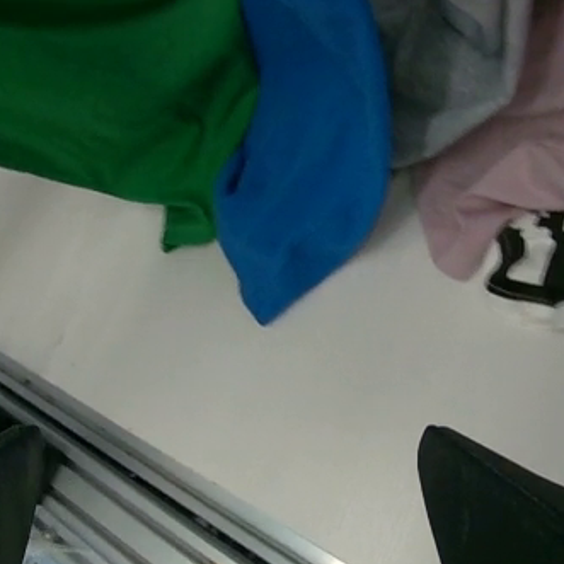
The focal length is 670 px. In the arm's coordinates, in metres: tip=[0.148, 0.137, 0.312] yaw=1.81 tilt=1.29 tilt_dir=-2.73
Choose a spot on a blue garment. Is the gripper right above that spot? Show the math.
Blue garment: at (300, 195)
Where the gripper would land: (507, 539)
Offset right in the picture ≈ -0.103 m
Offset up in the picture ≈ 0.253 m
Picture right, in the arm's axes = (cos(yaw), sin(yaw)) = (cos(1.81), sin(1.81)) = (-0.237, 0.972)
Picture up, in the arm's axes = (-sin(yaw), cos(yaw)) = (-0.972, -0.237)
Move = offset right · picture right + offset up · picture up = -0.103 · (-0.237, 0.972) + 0.253 · (-0.972, -0.237) = (-0.222, -0.160) m
New position = tip + move = (0.148, 0.137) + (-0.222, -0.160) = (-0.074, -0.023) m
Distance to move = √((-0.222)² + (-0.160)²) = 0.274 m
Lined up (within 0.02 m)? 0.274 ≥ 0.02, so no
